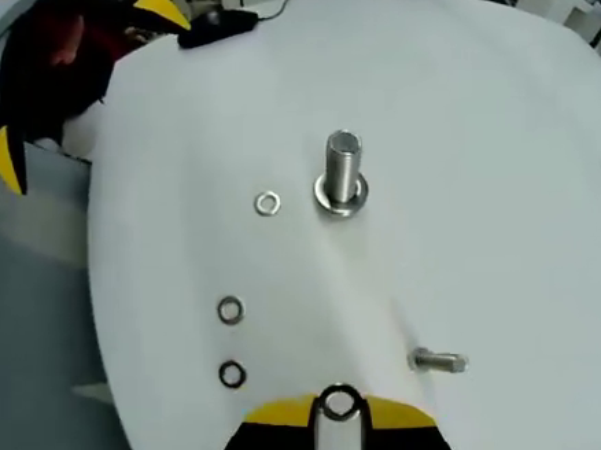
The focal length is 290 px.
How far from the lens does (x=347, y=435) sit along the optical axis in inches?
5.63

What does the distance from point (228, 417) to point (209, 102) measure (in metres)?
0.279

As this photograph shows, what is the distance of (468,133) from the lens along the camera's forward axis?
231mm

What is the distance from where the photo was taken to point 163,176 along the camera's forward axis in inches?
9.33

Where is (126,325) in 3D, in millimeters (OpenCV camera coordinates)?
(-136, 71, 186)

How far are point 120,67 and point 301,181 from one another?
1.296 ft

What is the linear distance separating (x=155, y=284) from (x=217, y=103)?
18.1 cm

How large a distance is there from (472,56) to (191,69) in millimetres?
353

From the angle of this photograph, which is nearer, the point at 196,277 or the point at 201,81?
the point at 196,277

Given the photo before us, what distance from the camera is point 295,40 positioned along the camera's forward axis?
12.16 inches

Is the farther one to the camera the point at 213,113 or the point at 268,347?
the point at 213,113

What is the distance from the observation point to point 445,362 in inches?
4.60

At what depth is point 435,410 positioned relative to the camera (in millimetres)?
142

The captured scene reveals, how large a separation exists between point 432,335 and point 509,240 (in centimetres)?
10.2

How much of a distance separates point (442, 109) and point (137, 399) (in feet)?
1.186

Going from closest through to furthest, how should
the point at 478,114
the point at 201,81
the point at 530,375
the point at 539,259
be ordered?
the point at 530,375 → the point at 539,259 → the point at 478,114 → the point at 201,81

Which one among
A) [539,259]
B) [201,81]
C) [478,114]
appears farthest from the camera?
[201,81]

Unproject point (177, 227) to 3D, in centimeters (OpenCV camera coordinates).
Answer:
(-9.6, -0.1, 21.4)

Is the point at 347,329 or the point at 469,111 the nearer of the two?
the point at 347,329

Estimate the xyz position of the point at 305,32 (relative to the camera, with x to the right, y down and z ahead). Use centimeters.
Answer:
(0.0, -25.2, 31.7)

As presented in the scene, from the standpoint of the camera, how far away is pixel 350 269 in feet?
0.615

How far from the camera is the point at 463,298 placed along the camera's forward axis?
0.562 feet

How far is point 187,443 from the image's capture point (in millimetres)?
147
